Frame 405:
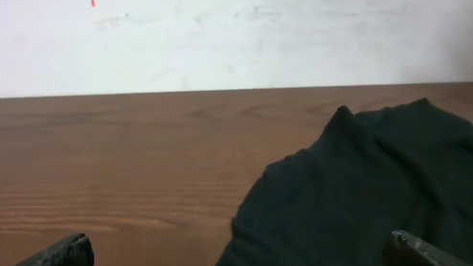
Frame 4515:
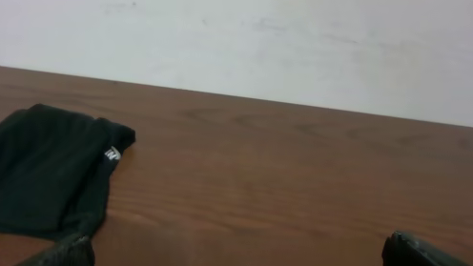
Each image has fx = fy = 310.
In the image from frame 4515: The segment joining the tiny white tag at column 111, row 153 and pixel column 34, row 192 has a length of 9.6 cm.
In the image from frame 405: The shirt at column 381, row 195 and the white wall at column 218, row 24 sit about 37.7 cm from each other.
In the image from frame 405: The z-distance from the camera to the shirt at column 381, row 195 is 35.0 cm.
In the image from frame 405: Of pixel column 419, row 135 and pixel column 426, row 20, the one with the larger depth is pixel column 426, row 20.
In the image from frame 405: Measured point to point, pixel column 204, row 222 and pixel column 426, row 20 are 53.2 cm apart.
